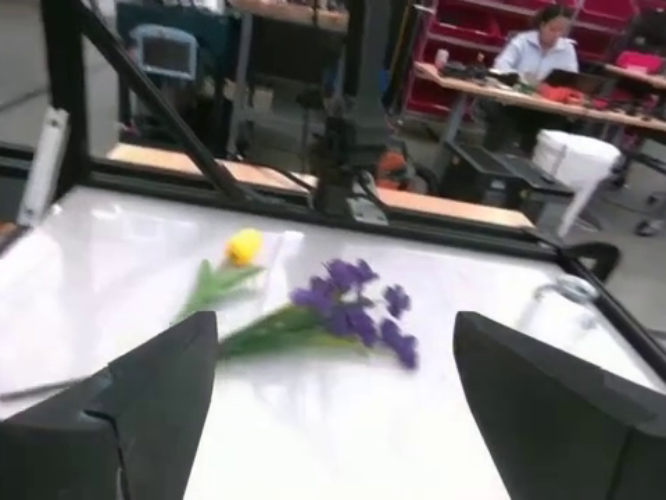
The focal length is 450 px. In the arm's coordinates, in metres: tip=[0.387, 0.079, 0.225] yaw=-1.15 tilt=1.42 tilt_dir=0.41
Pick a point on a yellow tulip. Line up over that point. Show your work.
Yellow tulip: pixel (246, 247)
Where the gripper would land: below the image
Offset right in the image: about -0.042 m
Offset up in the image: about 0.375 m
Image right, in the arm's axes = (cos(yaw), sin(yaw)) = (cos(-1.15), sin(-1.15)) = (0.408, -0.913)
Image up, in the arm's axes = (-sin(yaw), cos(yaw)) = (0.913, 0.408)
Move = offset right * image right + offset up * image up = -0.042 * (0.408, -0.913) + 0.375 * (0.913, 0.408) = (0.325, 0.191) m
New position = tip + move = (0.387, 0.079) + (0.325, 0.191) = (0.712, 0.270) m
Distance to move = sqrt(0.325^2 + 0.191^2) = 0.377 m
Lined up before the move (within 0.02 m)? 0.377 >= 0.02, so no
